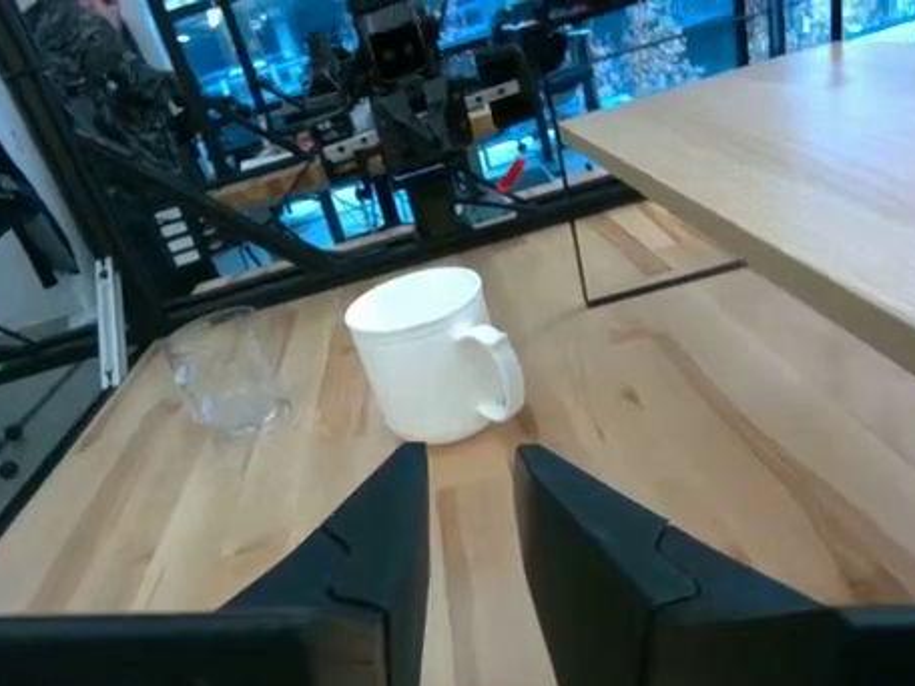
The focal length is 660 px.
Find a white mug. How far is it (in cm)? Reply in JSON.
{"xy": [438, 360], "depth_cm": 37.3}
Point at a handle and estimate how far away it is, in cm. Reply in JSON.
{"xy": [482, 333], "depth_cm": 36.5}
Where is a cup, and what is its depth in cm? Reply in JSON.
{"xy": [223, 378], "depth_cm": 50.9}
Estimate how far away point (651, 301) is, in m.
0.512
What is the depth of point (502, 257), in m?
0.698
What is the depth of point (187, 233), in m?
0.815
